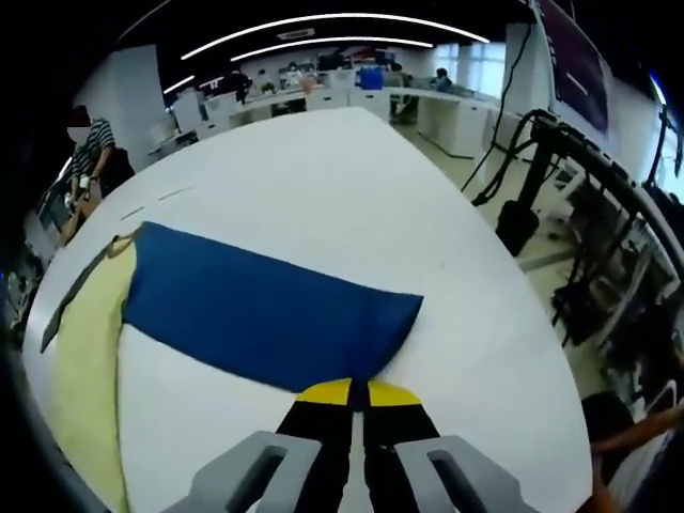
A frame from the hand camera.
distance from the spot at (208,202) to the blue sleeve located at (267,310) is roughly 25.5 cm
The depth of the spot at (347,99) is 165.4 cm.
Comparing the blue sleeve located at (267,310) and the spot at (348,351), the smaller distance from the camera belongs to the spot at (348,351).
